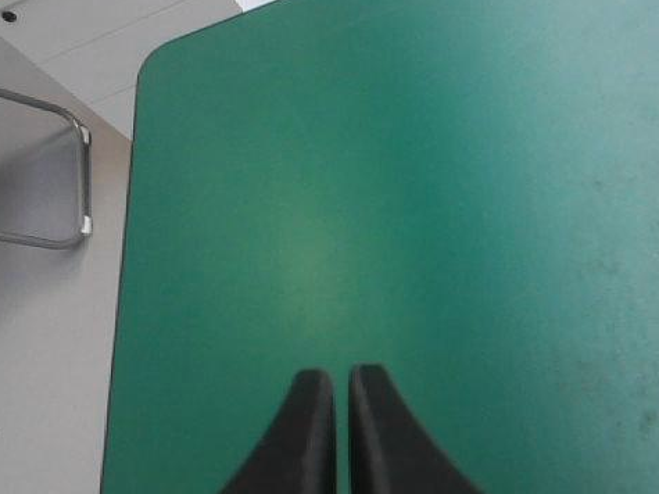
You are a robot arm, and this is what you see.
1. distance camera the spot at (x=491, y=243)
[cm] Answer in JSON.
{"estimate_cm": 36.1}
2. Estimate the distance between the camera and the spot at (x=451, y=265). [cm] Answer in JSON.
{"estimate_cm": 36.5}
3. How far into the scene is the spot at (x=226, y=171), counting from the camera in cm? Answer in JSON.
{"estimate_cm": 45.3}
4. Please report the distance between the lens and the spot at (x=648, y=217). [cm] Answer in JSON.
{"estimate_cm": 33.5}
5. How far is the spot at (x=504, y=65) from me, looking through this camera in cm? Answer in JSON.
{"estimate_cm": 40.1}
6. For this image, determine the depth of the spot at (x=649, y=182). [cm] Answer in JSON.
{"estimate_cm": 34.1}
